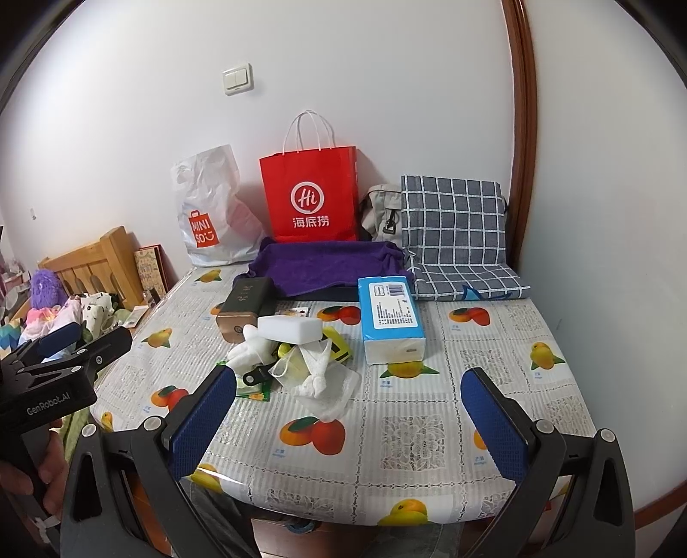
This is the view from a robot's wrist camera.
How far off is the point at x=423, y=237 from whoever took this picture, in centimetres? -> 58.1 cm
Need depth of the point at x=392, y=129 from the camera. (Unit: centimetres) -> 61.0 cm
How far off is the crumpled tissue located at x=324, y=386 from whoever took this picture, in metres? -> 0.322 m
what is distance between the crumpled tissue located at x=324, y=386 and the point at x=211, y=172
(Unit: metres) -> 0.545 m
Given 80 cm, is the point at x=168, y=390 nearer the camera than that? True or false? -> true
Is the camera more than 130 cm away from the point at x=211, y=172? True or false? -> false
